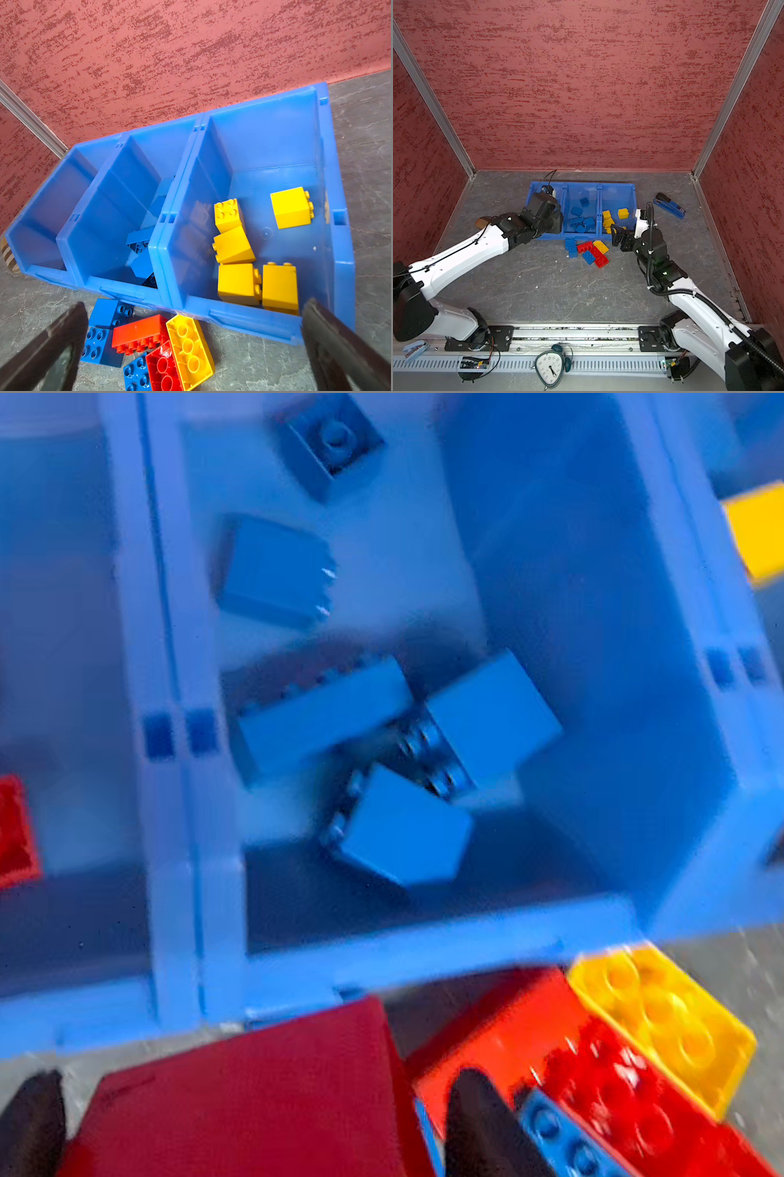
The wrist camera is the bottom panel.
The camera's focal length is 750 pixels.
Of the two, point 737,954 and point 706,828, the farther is point 737,954.
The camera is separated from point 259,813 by 29 cm.
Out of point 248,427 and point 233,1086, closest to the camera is point 233,1086.
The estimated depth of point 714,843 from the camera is 23 cm.
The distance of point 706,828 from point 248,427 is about 23 cm.
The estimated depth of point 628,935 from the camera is 27 cm.
